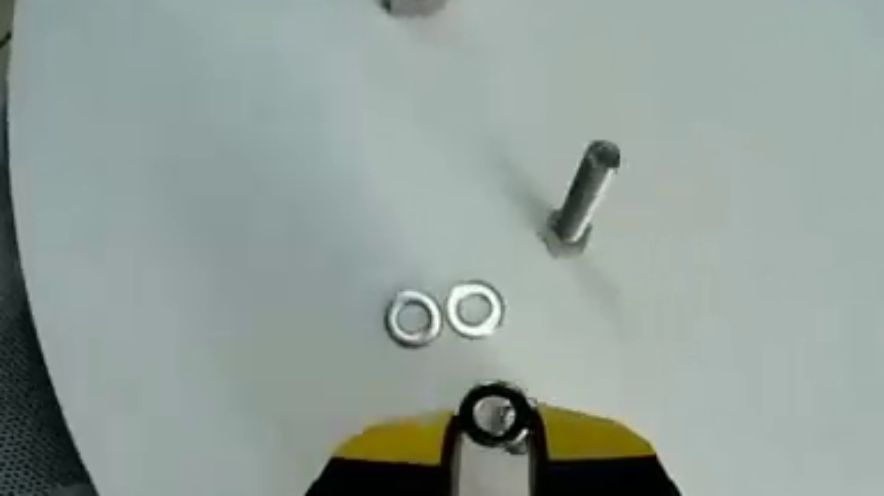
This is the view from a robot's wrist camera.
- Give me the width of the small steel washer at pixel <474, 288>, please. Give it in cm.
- ~1.9 cm
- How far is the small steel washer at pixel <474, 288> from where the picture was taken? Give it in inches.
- ~6.3 in
